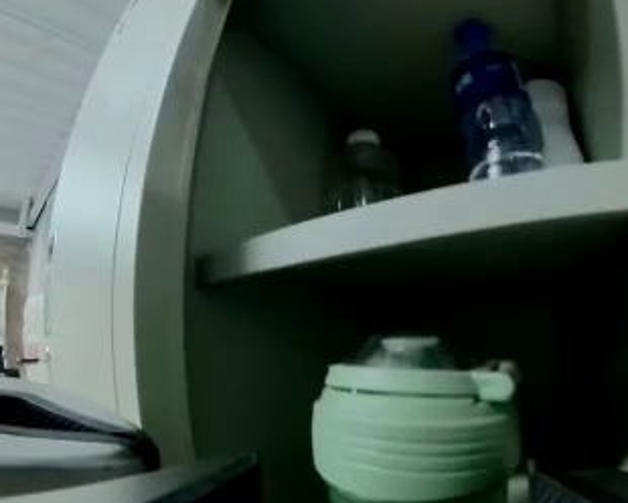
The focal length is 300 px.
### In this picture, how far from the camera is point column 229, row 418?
199 mm

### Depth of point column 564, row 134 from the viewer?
237 mm

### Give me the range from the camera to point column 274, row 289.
266 mm

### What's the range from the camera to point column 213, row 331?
210 mm

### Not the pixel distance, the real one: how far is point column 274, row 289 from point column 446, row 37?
298 mm

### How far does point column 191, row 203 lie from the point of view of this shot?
215 mm

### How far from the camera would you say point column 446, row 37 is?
273 mm

